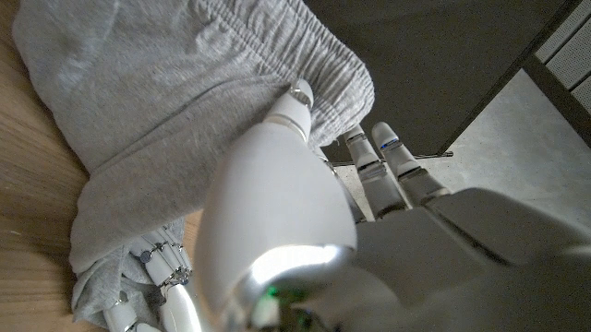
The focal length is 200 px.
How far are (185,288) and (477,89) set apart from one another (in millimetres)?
837

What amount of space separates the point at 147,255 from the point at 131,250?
1.9 centimetres

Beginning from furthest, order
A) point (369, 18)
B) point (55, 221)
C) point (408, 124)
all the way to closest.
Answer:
point (408, 124) → point (369, 18) → point (55, 221)

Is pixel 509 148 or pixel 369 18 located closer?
pixel 369 18

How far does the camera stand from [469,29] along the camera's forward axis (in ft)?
1.514

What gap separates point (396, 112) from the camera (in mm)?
670

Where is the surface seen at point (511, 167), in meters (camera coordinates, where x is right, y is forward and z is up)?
(1.002, 0.955, 0.036)

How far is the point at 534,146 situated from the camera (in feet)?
3.262

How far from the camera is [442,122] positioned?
714 mm

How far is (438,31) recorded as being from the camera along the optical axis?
0.466m

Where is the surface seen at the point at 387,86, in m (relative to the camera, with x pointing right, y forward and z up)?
(0.262, 0.587, 0.236)

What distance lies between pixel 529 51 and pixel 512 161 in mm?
679

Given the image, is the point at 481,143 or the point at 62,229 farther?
the point at 481,143

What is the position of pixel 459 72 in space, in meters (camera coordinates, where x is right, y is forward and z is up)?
(0.439, 0.551, 0.256)

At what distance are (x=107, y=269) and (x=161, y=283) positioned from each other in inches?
2.38

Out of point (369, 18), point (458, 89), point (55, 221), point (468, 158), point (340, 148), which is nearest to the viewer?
point (55, 221)

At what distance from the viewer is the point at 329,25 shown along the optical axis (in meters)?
0.454

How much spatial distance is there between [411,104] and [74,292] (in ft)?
2.601

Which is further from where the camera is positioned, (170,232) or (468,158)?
(468,158)

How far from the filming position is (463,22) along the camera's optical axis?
450mm

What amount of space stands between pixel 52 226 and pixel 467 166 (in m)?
1.315

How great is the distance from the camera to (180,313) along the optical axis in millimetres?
243

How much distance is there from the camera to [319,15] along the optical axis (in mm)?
437
